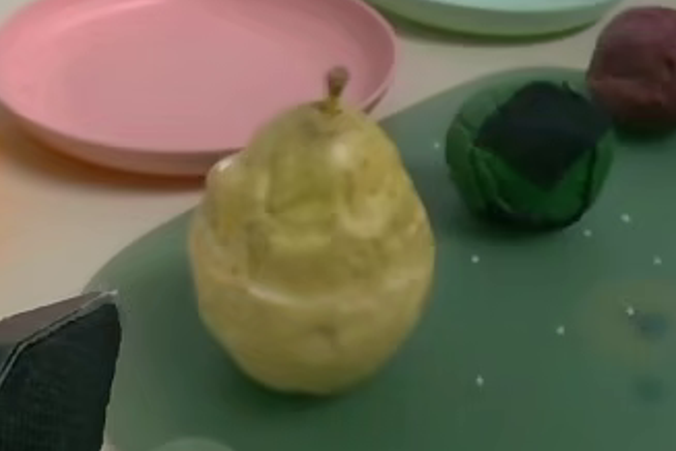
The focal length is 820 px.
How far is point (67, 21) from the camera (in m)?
0.42
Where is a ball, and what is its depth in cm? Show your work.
Location: (530, 143)
Edges: (445, 155), (612, 155)
Size in pixels = 612 - 445 = 167 px
Physical size ≈ 5.9 cm
Distance from the camera = focal length × physical size / size in pixels = 820 × 5.9 / 167 = 29.0 cm
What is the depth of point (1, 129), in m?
0.36
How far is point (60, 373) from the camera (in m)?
0.08
